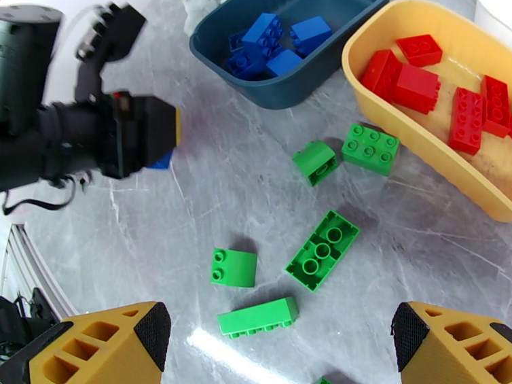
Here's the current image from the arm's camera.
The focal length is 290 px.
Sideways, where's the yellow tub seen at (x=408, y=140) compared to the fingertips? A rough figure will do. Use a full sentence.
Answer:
Taken left-right from the claw, the yellow tub seen at (x=408, y=140) is located 11 cm right.
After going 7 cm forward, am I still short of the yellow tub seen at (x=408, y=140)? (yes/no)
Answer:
yes
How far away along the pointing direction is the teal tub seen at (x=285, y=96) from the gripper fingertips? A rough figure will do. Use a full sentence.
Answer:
Along the gripper's pointing direction, the teal tub seen at (x=285, y=96) lies ahead of the fingertips by 22 cm.
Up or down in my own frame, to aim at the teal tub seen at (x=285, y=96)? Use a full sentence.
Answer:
To be aimed dead at the teal tub seen at (x=285, y=96), I should move in my camera view up.
